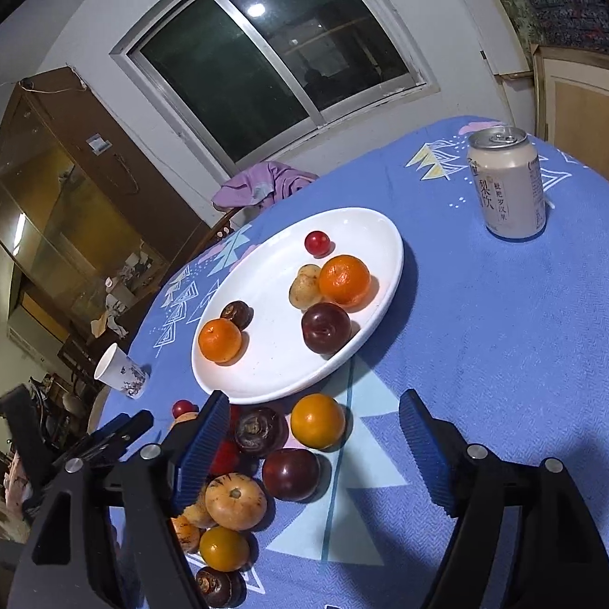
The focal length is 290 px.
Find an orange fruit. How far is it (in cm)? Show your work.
Pixel: (317, 420)
Edge pixels: (290, 414), (345, 428)
Apparent size = √((345 − 290)² + (428 − 414)²) = 57 px
Real size ≈ 3.8 cm
Distance = focal length × real size ÷ apparent size = 290 × 3.8 ÷ 57 = 19.3 cm
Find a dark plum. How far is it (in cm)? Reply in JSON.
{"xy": [291, 473], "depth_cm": 15.9}
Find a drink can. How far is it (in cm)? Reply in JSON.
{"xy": [508, 185], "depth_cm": 17.0}
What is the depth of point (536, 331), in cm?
15.5
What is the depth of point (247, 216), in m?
1.436
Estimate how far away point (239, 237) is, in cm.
57.2
